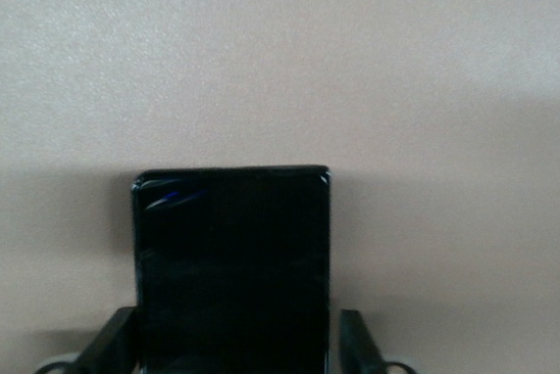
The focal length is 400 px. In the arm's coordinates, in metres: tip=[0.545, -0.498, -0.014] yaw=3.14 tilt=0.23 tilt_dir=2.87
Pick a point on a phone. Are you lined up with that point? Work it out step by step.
Phone: pixel (232, 281)
Spot straight below the gripper: (238, 323)
Gap right in the picture ≈ -0.007 m
Gap up in the picture ≈ 0.032 m
Picture right, in the arm's axes = (cos(yaw), sin(yaw)) = (cos(3.14), sin(3.14)) = (-1.000, 0.002)
Picture up, in the arm's axes = (-sin(yaw), cos(yaw)) = (-0.002, -1.000)
Move = gap right × picture right + gap up × picture up = -0.007 × (-1.000, 0.002) + 0.032 × (-0.002, -1.000) = (0.007, -0.032) m
New position = tip + move = (0.545, -0.498) + (0.007, -0.032) = (0.552, -0.530) m
Length of the move = √(0.007² + (-0.032)²) = 0.033 m
Lined up (within 0.02 m)? 0.033 ≥ 0.02, so no
